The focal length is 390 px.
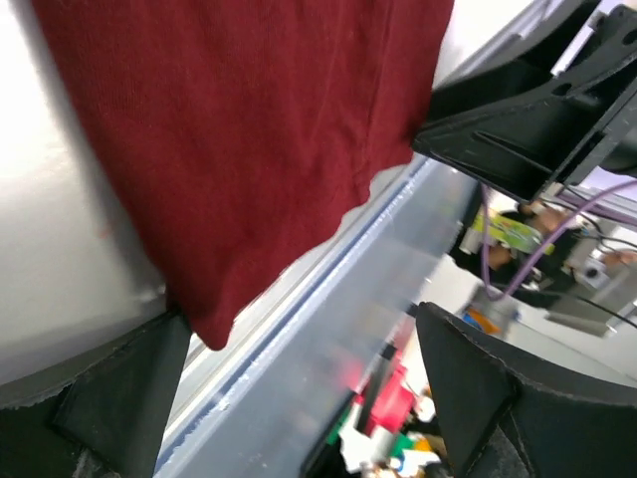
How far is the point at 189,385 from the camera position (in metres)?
0.177

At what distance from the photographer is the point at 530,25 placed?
540 millimetres

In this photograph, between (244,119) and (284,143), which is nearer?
(244,119)

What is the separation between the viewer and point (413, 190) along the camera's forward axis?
371 millimetres

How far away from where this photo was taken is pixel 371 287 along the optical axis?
1.333 feet

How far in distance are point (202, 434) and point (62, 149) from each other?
170 mm

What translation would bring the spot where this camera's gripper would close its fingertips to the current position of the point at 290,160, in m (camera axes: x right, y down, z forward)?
(-0.006, -0.057, 0.007)

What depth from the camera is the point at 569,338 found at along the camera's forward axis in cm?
278.1

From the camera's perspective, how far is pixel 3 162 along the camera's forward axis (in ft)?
0.253

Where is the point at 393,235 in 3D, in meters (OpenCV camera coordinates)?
(0.068, -0.007, 0.386)

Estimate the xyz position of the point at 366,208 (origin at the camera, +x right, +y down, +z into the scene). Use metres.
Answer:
(0.030, -0.024, 0.279)

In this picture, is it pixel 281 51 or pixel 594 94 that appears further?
pixel 594 94

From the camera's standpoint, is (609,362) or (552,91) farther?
(609,362)

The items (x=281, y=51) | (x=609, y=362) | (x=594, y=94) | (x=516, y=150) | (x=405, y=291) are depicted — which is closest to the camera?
(x=281, y=51)

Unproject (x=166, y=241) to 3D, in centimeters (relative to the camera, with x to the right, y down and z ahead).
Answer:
(-4.9, 0.0, 11.9)

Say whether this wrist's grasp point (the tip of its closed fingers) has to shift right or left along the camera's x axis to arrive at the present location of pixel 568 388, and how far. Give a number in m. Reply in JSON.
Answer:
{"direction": "right", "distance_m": 0.052}

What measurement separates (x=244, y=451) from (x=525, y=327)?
3.055m

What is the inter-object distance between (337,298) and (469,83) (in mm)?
181

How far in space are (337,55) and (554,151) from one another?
0.143m

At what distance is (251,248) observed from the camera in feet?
0.515

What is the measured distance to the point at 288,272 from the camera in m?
0.214

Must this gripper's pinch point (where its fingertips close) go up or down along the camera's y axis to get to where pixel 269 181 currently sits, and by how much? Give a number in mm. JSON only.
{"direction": "up", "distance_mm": 48}

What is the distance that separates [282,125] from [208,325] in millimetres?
80

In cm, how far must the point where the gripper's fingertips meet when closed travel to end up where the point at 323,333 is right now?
18.7

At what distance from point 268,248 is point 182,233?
48 millimetres

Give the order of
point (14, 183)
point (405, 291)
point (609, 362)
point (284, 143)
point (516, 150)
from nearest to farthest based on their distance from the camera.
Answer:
1. point (14, 183)
2. point (284, 143)
3. point (516, 150)
4. point (405, 291)
5. point (609, 362)

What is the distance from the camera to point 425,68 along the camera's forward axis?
21.6 cm
